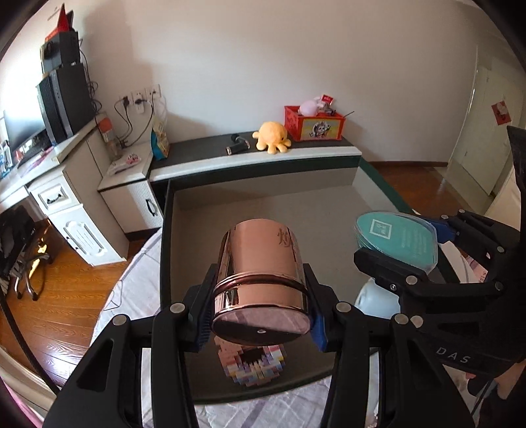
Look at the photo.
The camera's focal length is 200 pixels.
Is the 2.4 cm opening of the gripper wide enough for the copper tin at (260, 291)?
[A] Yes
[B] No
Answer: [B]
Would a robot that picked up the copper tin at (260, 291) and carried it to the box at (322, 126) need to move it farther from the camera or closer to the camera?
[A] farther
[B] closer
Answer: [A]
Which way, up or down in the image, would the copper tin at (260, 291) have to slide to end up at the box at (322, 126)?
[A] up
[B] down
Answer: [A]
